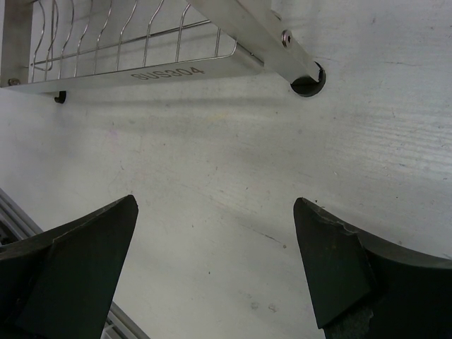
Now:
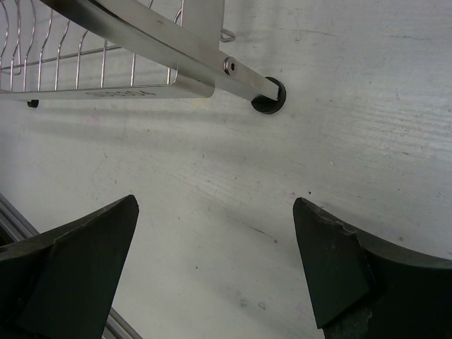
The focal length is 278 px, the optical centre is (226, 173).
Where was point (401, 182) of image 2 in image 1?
[399, 191]
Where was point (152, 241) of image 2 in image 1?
[166, 248]
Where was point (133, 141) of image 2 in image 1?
[150, 154]
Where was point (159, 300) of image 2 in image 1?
[172, 305]
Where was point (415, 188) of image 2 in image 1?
[411, 196]
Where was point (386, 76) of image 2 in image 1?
[383, 97]
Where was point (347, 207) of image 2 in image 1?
[351, 214]
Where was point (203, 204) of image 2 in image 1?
[216, 212]
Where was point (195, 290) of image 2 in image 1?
[207, 295]
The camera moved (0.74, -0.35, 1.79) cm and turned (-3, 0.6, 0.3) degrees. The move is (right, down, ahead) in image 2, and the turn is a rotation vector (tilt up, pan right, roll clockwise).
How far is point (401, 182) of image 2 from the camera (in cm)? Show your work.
Match in image 1: (399, 191)
Lens distortion: small
Without the rotation = (399, 191) rotated by (3, -0.6, -0.3) degrees = (395, 175)
Disparity in y = 175 - 182 = -7 px, too small to triangulate
Depth by eye ~ 14.6 cm
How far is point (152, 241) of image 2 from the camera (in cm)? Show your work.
Match in image 1: (166, 248)
Lens distortion: small
Without the rotation = (166, 248) rotated by (3, -0.6, -0.3) degrees = (164, 233)
Disparity in x = 164 - 152 = 12 px
Pixels from centre = 164 - 226 = -62 px
Depth = (focal length * move right - pixels from centre * move ahead) / disparity = (278 * 0.74 - (-62) * 1.79) / 12 = (205.72 - (-110.98)) / 12 = 316.7 / 12 = 26.4 cm
